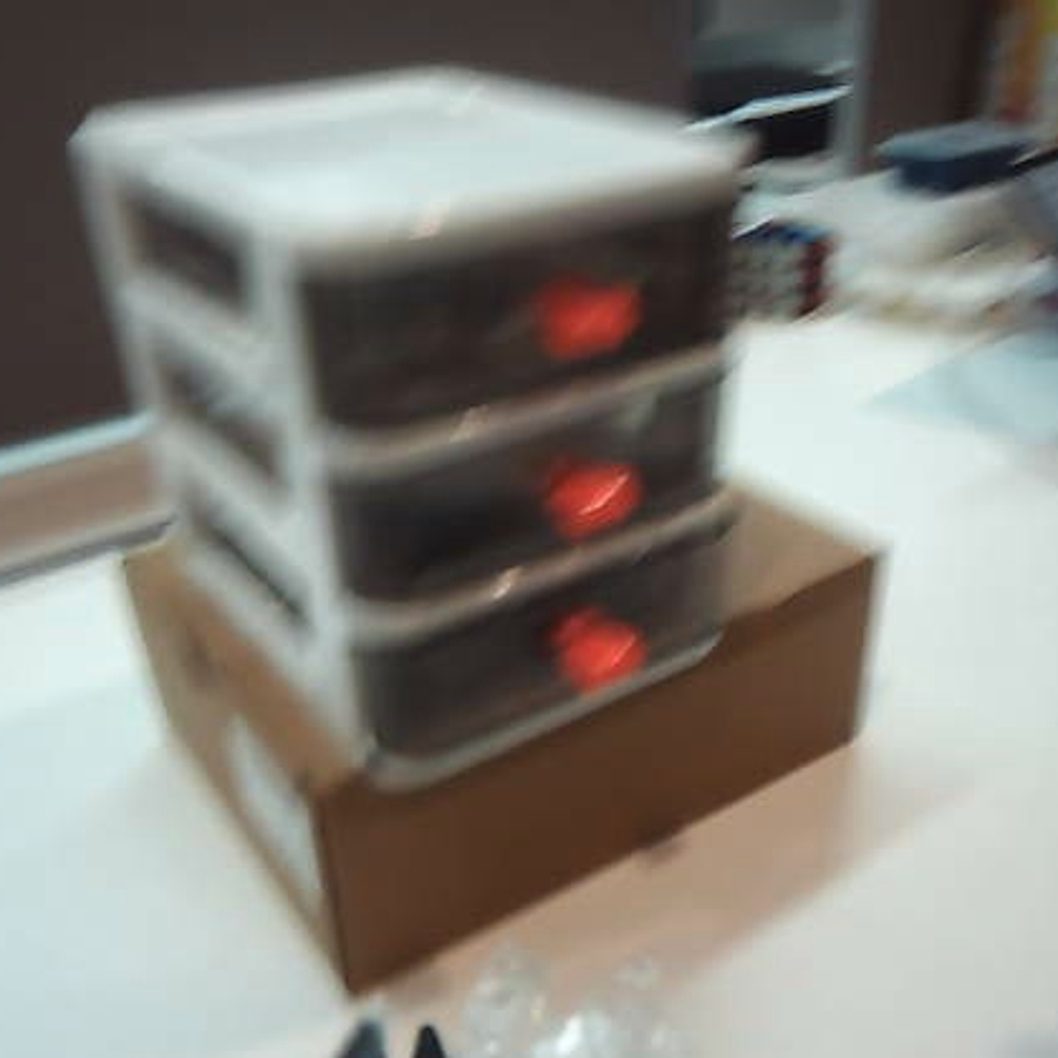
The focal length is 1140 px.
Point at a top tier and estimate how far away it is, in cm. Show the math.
Location: (392, 165)
Opposite edges: (165, 194), (686, 132)
Apparent size = sqrt((686 - 165)**2 + (194 - 132)**2) = 525 px
Actual size ~ 13.6 cm
Distance from the camera = focal length * actual size / apparent size = 1140 * 13.6 / 525 = 29.5 cm
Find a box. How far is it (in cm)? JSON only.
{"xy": [392, 872], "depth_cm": 34.4}
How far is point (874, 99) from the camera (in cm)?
106.2
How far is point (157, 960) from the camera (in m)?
0.377
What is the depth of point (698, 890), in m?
0.396
